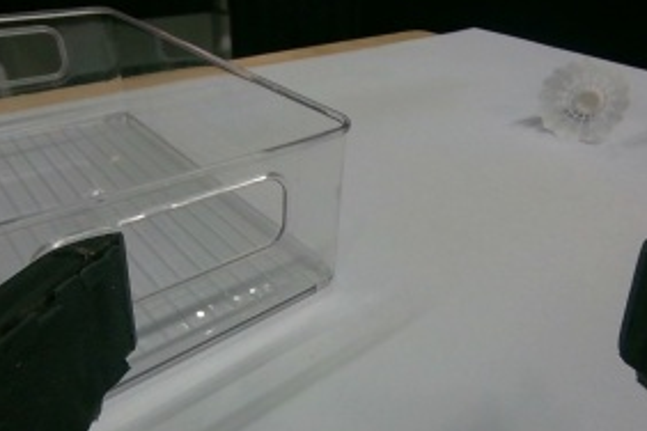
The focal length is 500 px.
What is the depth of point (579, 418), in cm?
18.0
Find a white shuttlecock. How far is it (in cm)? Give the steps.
Location: (586, 90)
Edge pixels: (583, 60), (583, 140)
Apparent span = 140 - 60 = 80 px
Real span ≈ 6.2 cm
Depth = focal length × real span / apparent span = 500 × 6.2 / 80 = 38.8 cm
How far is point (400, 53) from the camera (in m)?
0.586
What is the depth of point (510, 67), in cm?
56.1
